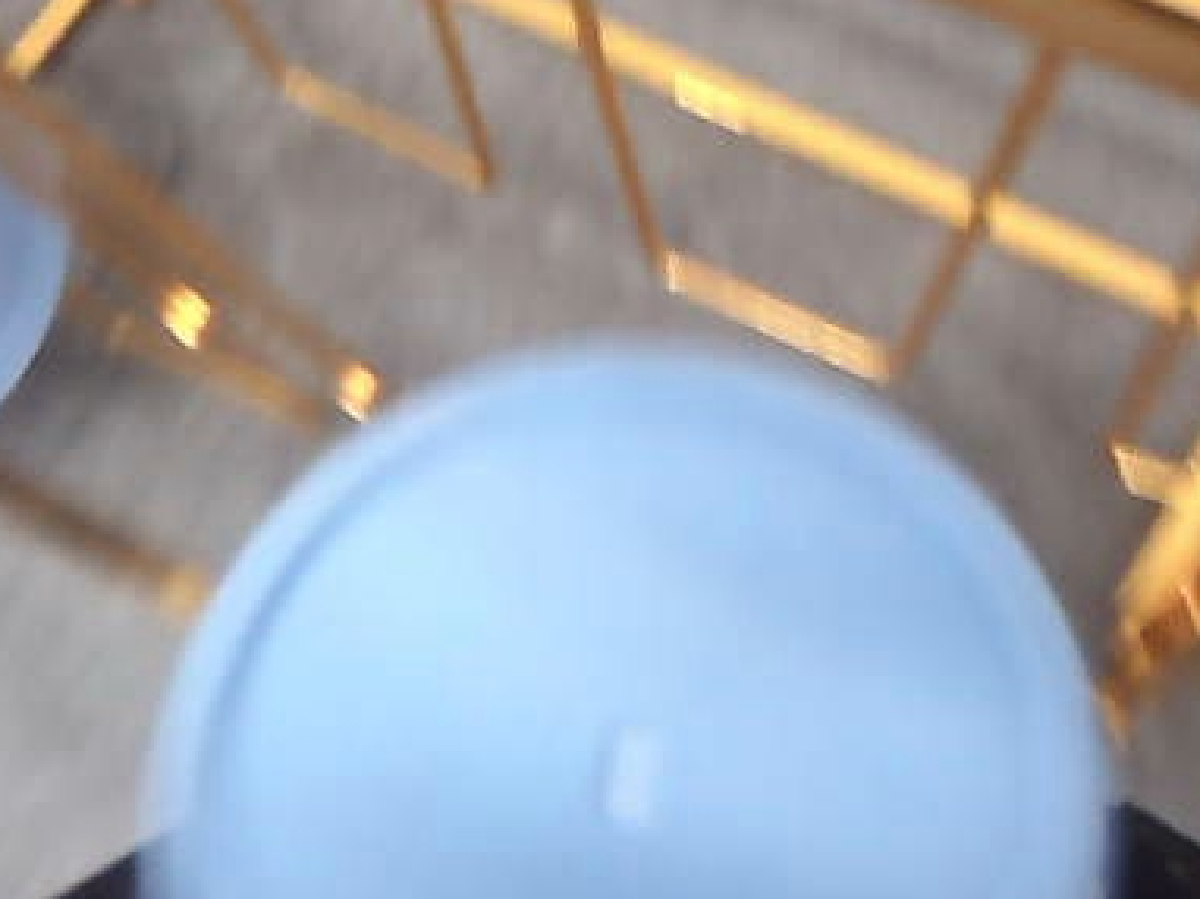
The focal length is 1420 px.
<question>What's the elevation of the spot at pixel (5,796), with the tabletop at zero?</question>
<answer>Around 0.0 inches</answer>
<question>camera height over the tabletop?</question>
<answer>Around 9.0 inches</answer>
